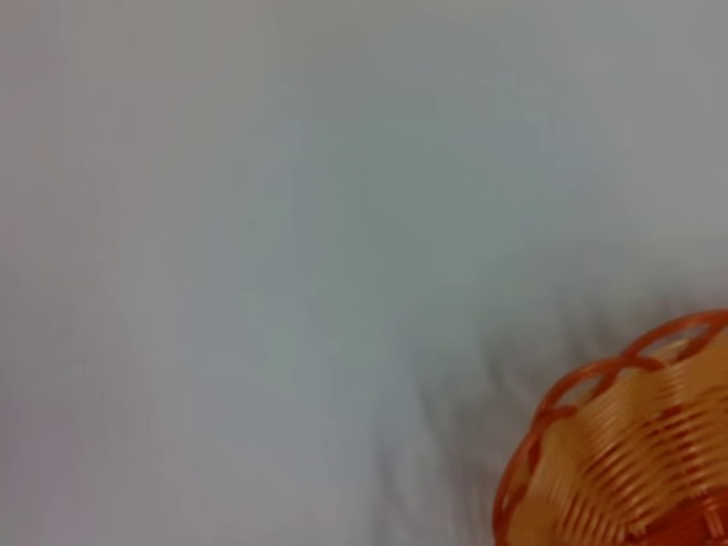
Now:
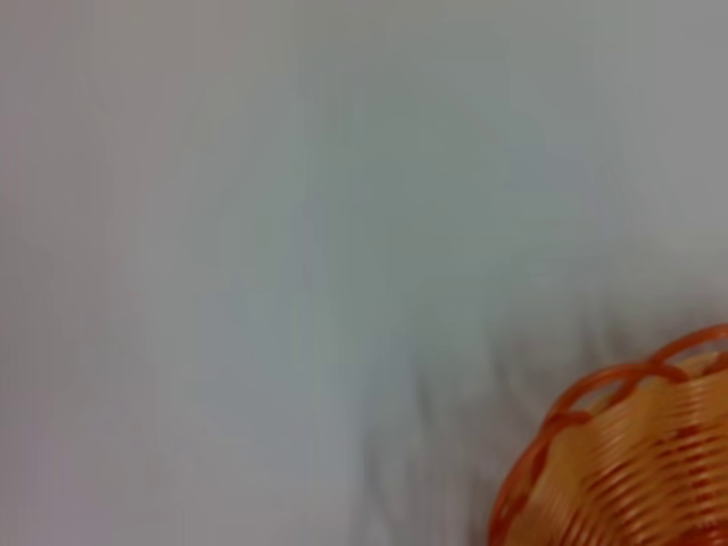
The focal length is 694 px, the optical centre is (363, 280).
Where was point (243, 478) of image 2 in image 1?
[268, 494]
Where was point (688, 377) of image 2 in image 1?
[663, 364]
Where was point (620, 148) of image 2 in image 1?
[584, 152]
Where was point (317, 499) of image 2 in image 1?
[338, 507]
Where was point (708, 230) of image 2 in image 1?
[673, 220]
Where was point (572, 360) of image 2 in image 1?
[559, 354]
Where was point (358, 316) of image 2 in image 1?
[357, 334]
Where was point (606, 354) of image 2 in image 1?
[590, 345]
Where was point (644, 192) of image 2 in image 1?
[610, 191]
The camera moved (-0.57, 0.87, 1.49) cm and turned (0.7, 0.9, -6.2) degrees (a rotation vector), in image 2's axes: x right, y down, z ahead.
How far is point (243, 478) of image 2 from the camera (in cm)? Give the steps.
Match in image 1: (268, 494)
Lens distortion: small
Corrected for the turn = (268, 494) rotated by (-0.7, -0.9, 6.2) degrees = (233, 492)
Shift in y = 492 − 478 = 14 px
Pixels from centre = 492 − 280 = 212 px
Depth = (focal length × move down − pixels from centre × move ahead) ÷ shift = (694 × 0.87 − 212 × 1.49) ÷ 14 = (603.78 − 315.88) ÷ 14 = 287.9 ÷ 14 = 20.6 cm
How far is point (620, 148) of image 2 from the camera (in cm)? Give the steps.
Match in image 1: (584, 152)
Lens distortion: small
Corrected for the turn = (584, 152) rotated by (-0.7, -0.9, 6.2) degrees = (584, 185)
Shift in y = 185 − 148 = 37 px
Pixels from centre = 185 − 280 = -95 px
Depth = (focal length × move down − pixels from centre × move ahead) ÷ shift = (694 × 0.87 − (-95) × 1.49) ÷ 37 = (603.78 − (-141.55)) ÷ 37 = 745.33 ÷ 37 = 20.1 cm
